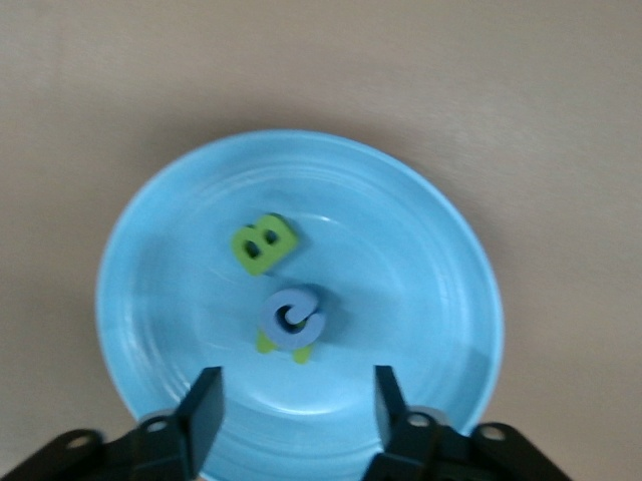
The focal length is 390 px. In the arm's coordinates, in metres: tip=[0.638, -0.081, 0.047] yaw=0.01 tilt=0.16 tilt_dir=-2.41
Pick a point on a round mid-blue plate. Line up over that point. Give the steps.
Round mid-blue plate: at (395, 266)
Going straight down, the gripper lands at: (308, 348)
Error right in the image ~ 0.042 m
Error up in the image ~ 0.042 m
Image right, in the arm's axes = (cos(yaw), sin(yaw)) = (cos(0.01), sin(0.01)) = (1.000, 0.010)
Image up, in the arm's axes = (-sin(yaw), cos(yaw)) = (-0.010, 1.000)
Move = error right * image right + error up * image up = 0.042 * (1.000, 0.010) + 0.042 * (-0.010, 1.000) = (0.042, 0.042) m
Goal = tip + move = (0.638, -0.081) + (0.042, 0.042) = (0.680, -0.039) m
Distance to move = sqrt(0.042**2 + 0.042**2) = 0.059 m
Lined up before the move (within 0.02 m)? 0.059 >= 0.02, so no
